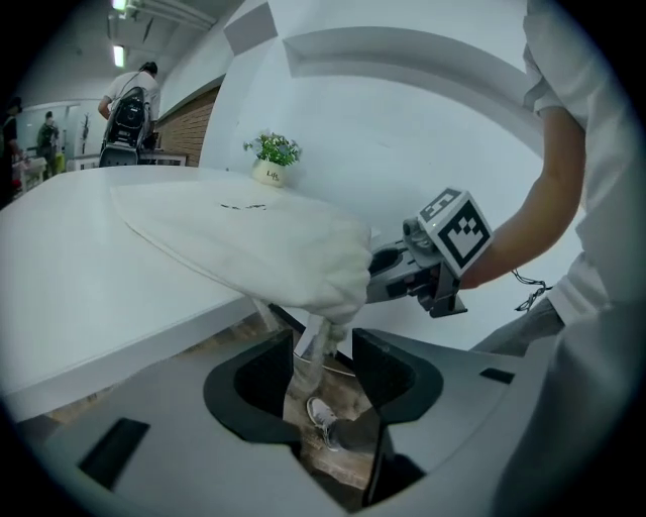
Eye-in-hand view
In the real scene, pixel (373, 321) and pixel (280, 179) are separated by 29 in, point to point.
In the real scene, pixel (403, 314) and pixel (391, 195) are separated by 20 in, point to point.
In the real scene, pixel (250, 138) and pixel (243, 125) are separated by 3 in, point to point.
Pixel (391, 195) sits 20 in from the camera.
The z-distance from the camera to pixel (403, 314) is 24 in.
Comparing how far pixel (373, 321) and pixel (347, 125) are from the camera, the nearer is pixel (347, 125).
The distance between the camera and pixel (250, 138) comes out to 23 in.
The range from the camera to pixel (243, 125) is 21 in.
